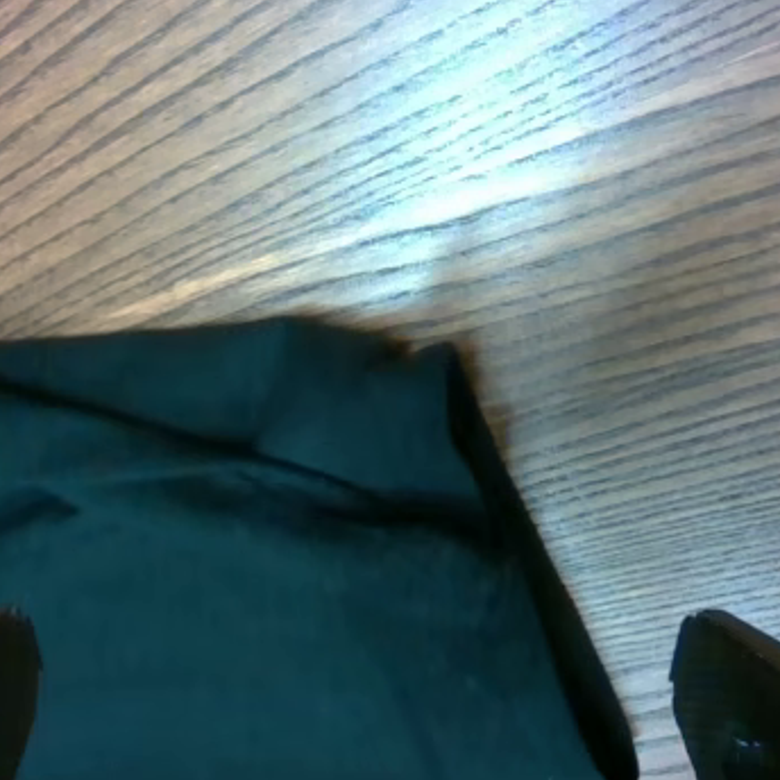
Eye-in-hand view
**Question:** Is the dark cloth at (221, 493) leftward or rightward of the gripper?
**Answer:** My answer: left.

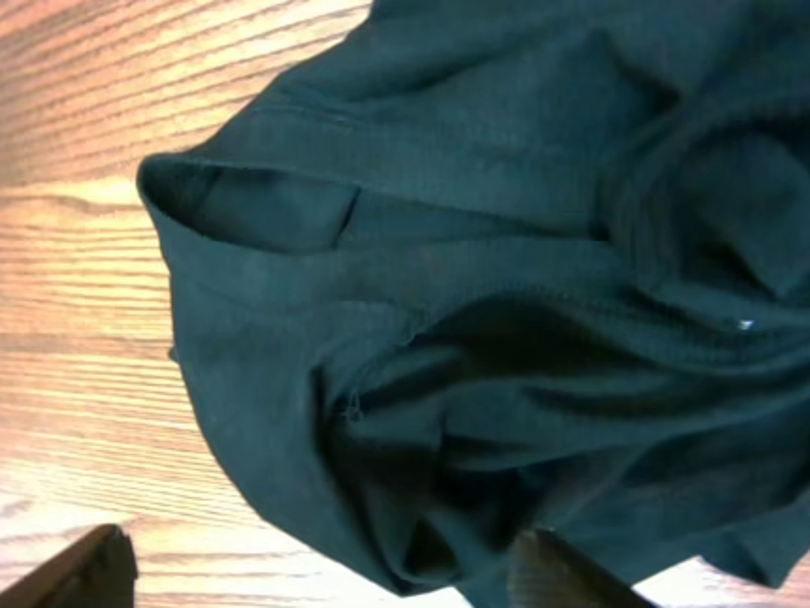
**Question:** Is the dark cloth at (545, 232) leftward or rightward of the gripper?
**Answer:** My answer: right.

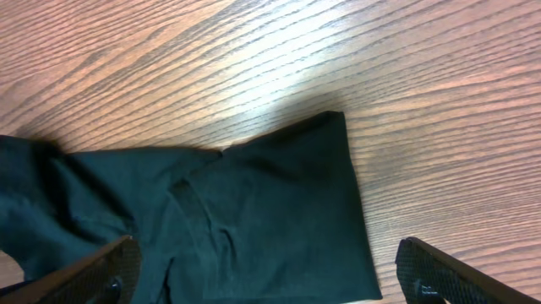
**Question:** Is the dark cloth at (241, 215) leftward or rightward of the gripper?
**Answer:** My answer: left.

